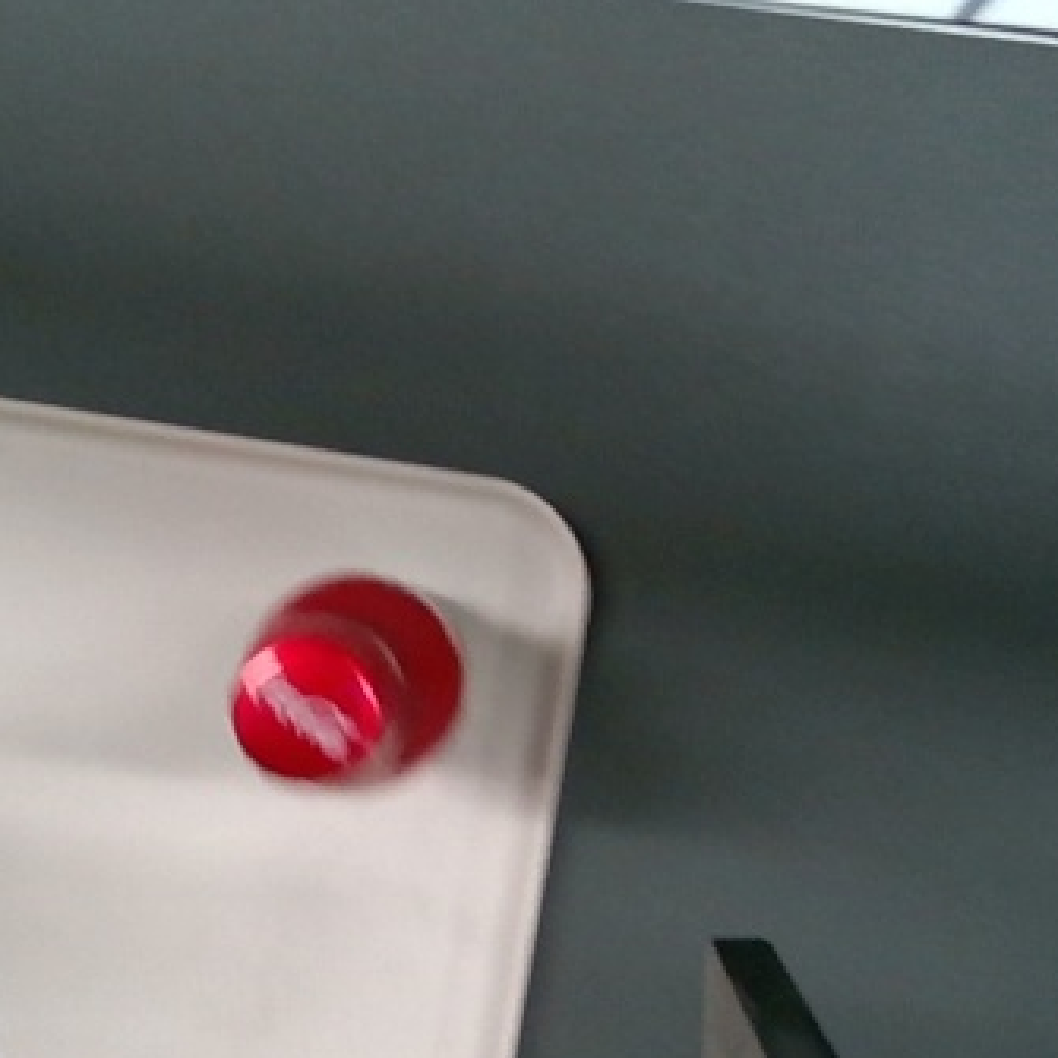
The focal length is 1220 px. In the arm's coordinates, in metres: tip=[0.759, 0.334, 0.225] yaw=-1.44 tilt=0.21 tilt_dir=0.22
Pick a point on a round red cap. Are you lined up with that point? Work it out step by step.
Round red cap: pixel (345, 683)
Going straight down, the gripper lands at: (403, 768)
Offset right in the image ≈ -0.009 m
Offset up in the image ≈ 0.031 m
Image right, in the arm's axes = (cos(yaw), sin(yaw)) = (cos(-1.44), sin(-1.44)) = (0.130, -0.991)
Image up, in the arm's axes = (-sin(yaw), cos(yaw)) = (0.991, 0.130)
Move = offset right × image right + offset up × image up = -0.009 × (0.130, -0.991) + 0.031 × (0.991, 0.130) = (0.030, 0.013) m
Goal = tip + move = (0.759, 0.334) + (0.030, 0.013) = (0.789, 0.347) m
Distance to move = √(0.030² + 0.013²) = 0.033 m
Lined up (within 0.02 m)? 0.033 ≥ 0.02, so no
